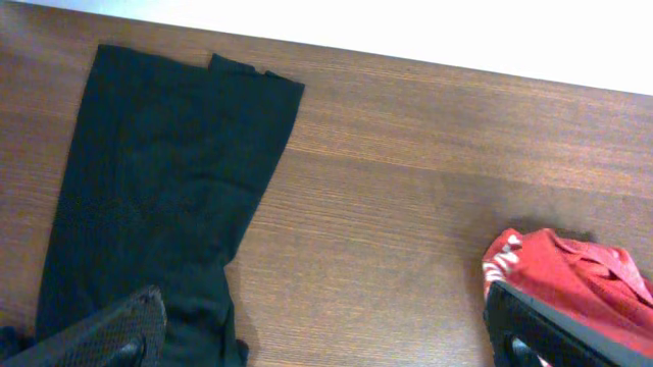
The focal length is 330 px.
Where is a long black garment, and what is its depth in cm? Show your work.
Pixel: (185, 126)
Endpoints: (63, 183), (248, 223)
Size in pixels = √((248 − 63)² + (223 − 183)²) = 189 px
Physical size ≈ 22.4 cm
Depth = focal length × physical size ÷ size in pixels = 330 × 22.4 ÷ 189 = 39.1 cm
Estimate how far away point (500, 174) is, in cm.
42.7
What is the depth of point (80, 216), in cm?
38.0
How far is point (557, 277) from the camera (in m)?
0.352
